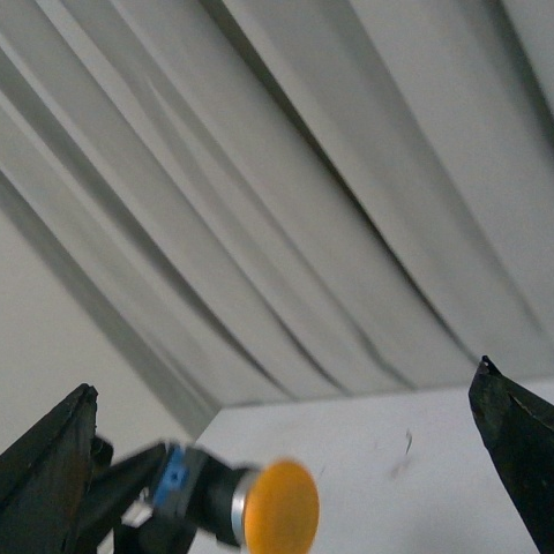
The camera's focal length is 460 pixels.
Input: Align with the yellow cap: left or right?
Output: right
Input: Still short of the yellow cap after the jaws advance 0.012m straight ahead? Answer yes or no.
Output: yes
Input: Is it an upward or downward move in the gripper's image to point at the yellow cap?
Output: down
